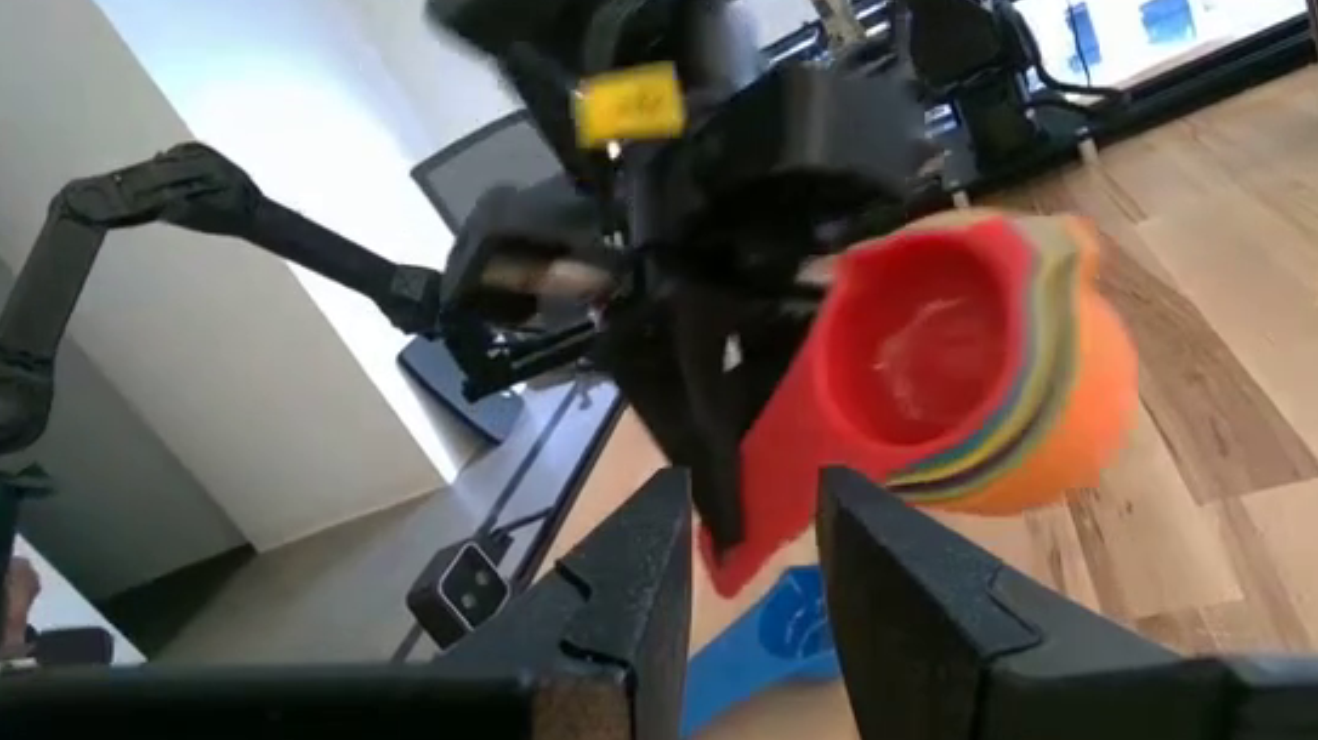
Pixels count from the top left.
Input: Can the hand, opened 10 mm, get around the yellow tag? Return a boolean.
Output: False
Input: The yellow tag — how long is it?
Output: About 35 mm.
